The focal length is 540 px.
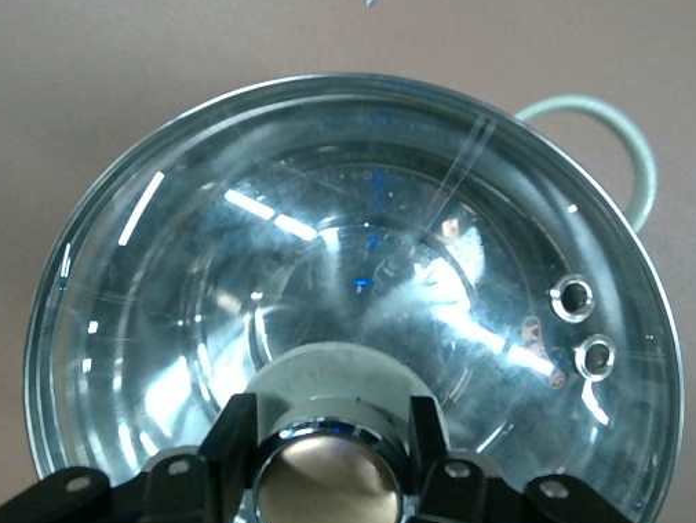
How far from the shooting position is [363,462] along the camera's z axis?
0.473 ft

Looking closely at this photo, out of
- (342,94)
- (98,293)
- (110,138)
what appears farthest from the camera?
(110,138)

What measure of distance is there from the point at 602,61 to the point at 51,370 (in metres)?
0.333

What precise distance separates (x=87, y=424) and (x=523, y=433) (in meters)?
0.186

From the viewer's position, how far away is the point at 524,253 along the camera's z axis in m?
0.222

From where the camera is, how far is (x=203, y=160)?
0.210 meters

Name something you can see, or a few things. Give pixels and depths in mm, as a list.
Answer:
- tan knob (327, 504): 146 mm

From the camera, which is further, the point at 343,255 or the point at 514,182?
the point at 343,255

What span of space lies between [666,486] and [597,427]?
0.031 m

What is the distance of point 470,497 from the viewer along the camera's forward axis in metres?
0.107

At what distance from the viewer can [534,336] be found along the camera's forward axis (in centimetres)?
23.2

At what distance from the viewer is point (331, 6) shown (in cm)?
31.9

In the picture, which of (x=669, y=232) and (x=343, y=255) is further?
(x=669, y=232)

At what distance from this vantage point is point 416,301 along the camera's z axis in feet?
0.898

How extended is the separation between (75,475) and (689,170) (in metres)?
0.353

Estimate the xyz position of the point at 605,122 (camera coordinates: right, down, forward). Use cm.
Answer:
(15.9, -8.6, 31.9)

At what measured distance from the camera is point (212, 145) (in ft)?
0.676

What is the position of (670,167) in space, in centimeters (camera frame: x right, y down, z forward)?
(20.0, -5.8, 32.1)
